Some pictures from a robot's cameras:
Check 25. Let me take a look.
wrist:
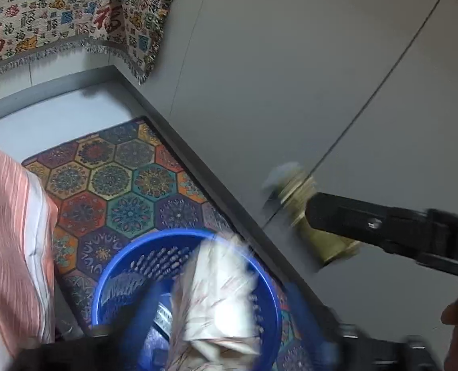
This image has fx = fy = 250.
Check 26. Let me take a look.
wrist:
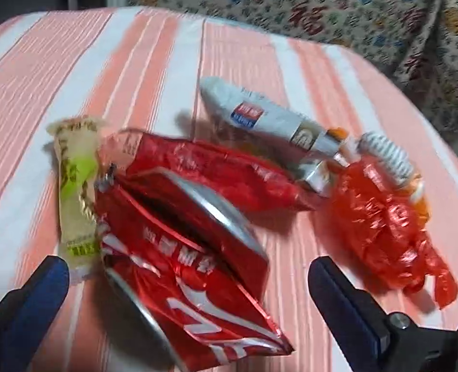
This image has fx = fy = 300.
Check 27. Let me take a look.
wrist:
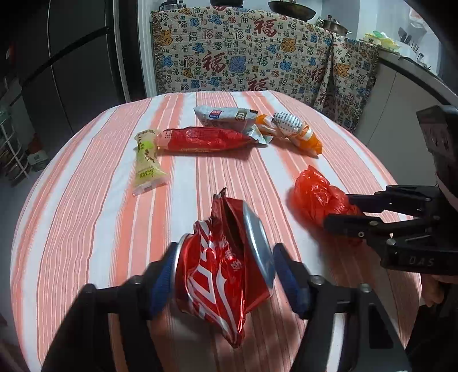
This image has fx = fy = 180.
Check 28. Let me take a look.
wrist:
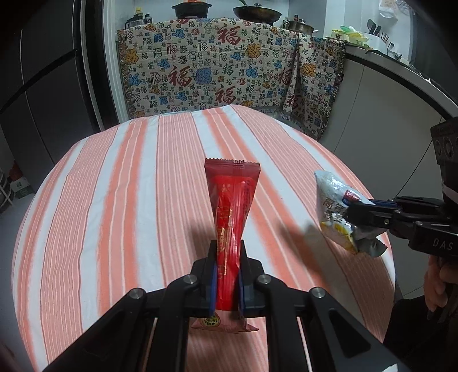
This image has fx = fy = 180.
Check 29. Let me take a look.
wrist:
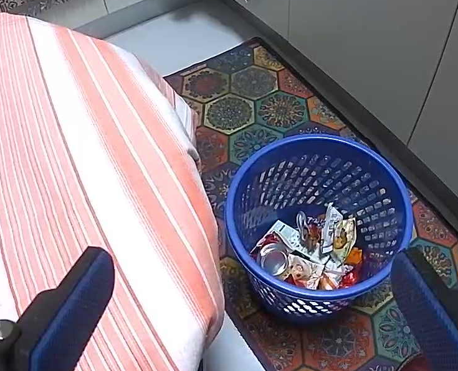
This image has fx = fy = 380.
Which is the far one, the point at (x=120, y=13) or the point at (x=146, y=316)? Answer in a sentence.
Of the pair the point at (x=120, y=13) and the point at (x=146, y=316), the one farther out is the point at (x=120, y=13).
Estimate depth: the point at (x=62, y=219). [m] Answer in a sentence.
Seen from the camera, the point at (x=62, y=219) lies at a depth of 0.237 m.
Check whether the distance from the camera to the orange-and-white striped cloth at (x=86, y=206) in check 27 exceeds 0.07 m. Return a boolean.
true
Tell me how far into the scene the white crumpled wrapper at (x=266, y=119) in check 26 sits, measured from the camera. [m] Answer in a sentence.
The photo places the white crumpled wrapper at (x=266, y=119) in check 26 at a depth of 0.166 m.
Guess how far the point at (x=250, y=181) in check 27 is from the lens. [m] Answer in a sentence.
The point at (x=250, y=181) in check 27 appears at a camera distance of 0.186 m.
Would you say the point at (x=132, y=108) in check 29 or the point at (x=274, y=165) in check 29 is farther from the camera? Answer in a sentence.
Of the pair the point at (x=132, y=108) in check 29 and the point at (x=274, y=165) in check 29, the one farther out is the point at (x=274, y=165) in check 29.
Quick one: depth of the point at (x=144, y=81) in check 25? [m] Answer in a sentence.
The point at (x=144, y=81) in check 25 is at a depth of 0.665 m.
